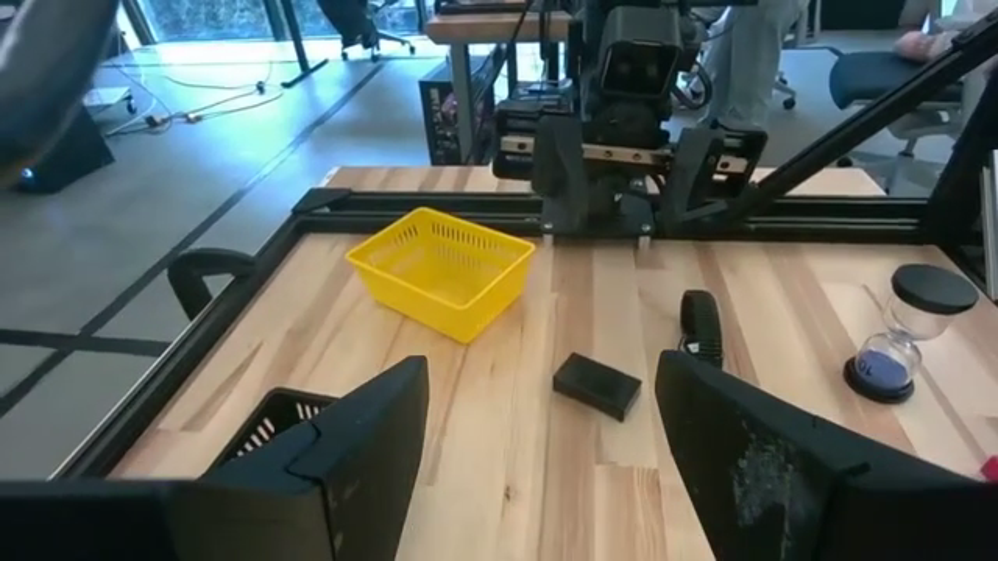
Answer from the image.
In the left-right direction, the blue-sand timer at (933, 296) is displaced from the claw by 11 inches right.
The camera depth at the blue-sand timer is 13 inches.
